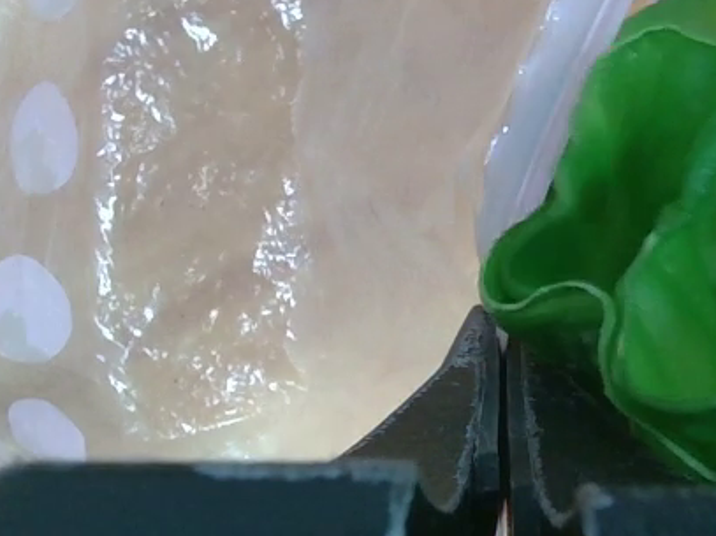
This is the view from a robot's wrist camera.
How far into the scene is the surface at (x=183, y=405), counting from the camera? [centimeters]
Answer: 30.9 centimeters
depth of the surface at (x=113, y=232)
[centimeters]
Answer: 30.5 centimeters
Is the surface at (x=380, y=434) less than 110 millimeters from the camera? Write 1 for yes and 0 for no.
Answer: 1
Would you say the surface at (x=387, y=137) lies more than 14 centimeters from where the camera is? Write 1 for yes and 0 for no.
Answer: 1
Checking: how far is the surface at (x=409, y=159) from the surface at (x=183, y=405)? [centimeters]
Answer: 13.4 centimeters
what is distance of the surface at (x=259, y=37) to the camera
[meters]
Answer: 0.321 meters
